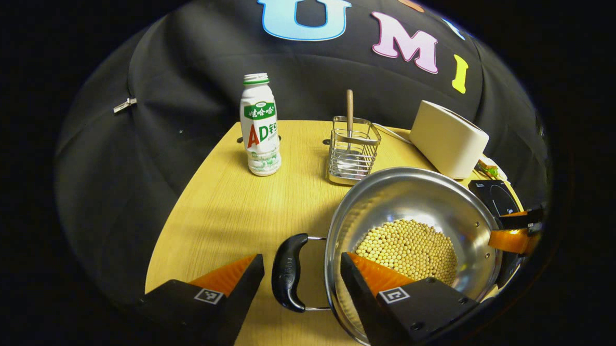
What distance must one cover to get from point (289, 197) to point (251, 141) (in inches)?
4.54

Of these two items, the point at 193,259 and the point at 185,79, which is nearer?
the point at 193,259

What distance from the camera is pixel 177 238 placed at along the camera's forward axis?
16.3 centimetres

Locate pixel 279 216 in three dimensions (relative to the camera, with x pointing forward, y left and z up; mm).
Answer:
(225, 40, -68)

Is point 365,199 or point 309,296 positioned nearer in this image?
point 309,296

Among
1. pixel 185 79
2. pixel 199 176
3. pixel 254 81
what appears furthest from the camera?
pixel 185 79

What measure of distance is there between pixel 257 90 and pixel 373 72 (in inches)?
20.79

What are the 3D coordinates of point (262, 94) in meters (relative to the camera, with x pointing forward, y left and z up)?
(0.208, 0.064, 0.127)

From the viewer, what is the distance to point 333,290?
9.2cm

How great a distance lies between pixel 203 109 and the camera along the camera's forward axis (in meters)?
0.468

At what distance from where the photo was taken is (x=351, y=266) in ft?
0.354

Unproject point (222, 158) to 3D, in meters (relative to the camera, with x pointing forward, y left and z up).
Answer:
(0.327, 0.184, 0.038)

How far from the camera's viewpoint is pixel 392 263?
0.520ft

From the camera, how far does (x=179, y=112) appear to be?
427 millimetres

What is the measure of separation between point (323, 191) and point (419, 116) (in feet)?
1.353

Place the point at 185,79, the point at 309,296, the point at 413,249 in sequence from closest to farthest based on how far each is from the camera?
the point at 309,296 < the point at 413,249 < the point at 185,79

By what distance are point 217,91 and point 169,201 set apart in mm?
475

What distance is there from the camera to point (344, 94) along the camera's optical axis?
22.12 inches

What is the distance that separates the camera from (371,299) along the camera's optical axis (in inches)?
2.46

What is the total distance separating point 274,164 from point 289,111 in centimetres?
38.8

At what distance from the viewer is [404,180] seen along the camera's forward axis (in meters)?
0.204

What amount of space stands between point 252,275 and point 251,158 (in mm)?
211
